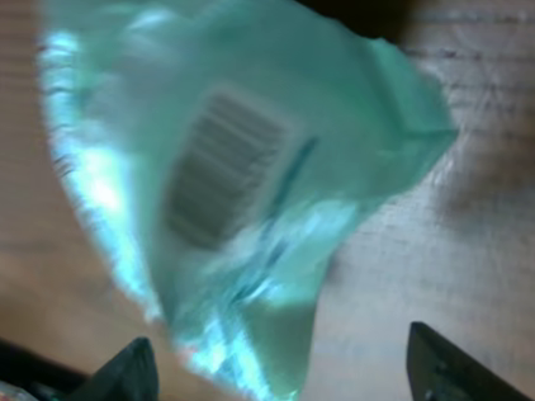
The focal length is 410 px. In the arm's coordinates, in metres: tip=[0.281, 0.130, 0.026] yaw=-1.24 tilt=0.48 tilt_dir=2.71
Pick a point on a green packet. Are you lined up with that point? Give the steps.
Green packet: pixel (244, 122)
Going straight down, the gripper lands at: (283, 329)
Gap right in the image ~ -0.006 m
Gap up in the image ~ 0.060 m
Image right, in the arm's axes = (cos(yaw), sin(yaw)) = (cos(-1.24), sin(-1.24)) = (0.325, -0.946)
Image up, in the arm's axes = (-sin(yaw), cos(yaw)) = (0.946, 0.325)
Move = gap right * image right + gap up * image up = -0.006 * (0.325, -0.946) + 0.060 * (0.946, 0.325) = (0.055, 0.025) m
Target = tip + move = (0.281, 0.130) + (0.055, 0.025) = (0.336, 0.155) m
Length of the move = sqrt(0.055**2 + 0.025**2) = 0.060 m
Lined up (within 0.02 m)? 0.060 >= 0.02, so no
